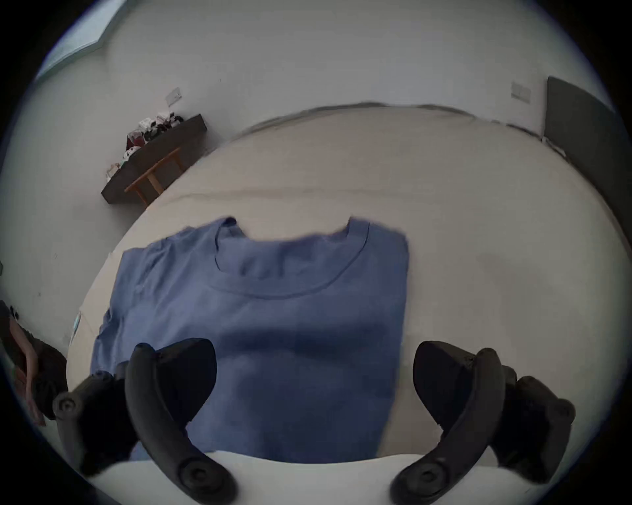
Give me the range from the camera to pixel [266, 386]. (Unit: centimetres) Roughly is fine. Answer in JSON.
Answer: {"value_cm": 10}
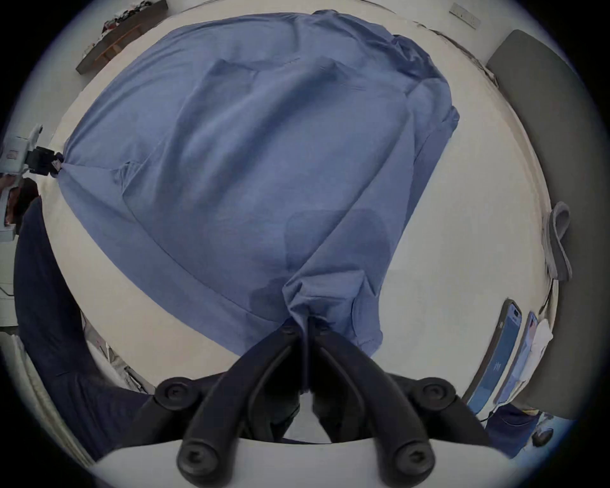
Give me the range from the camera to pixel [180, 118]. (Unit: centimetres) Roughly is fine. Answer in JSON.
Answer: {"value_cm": 11}
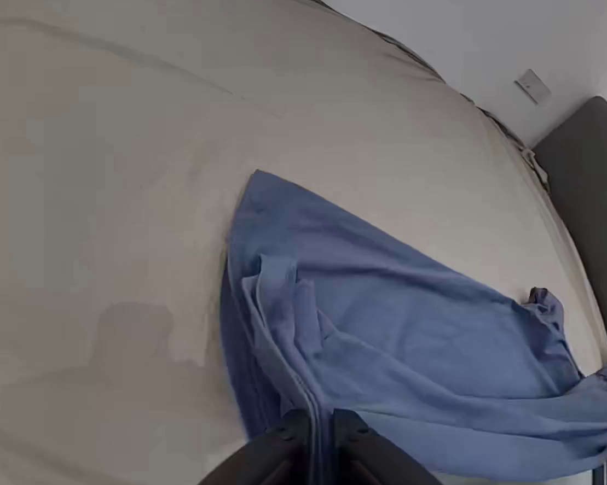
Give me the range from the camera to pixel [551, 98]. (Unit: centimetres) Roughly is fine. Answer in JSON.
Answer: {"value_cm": 103}
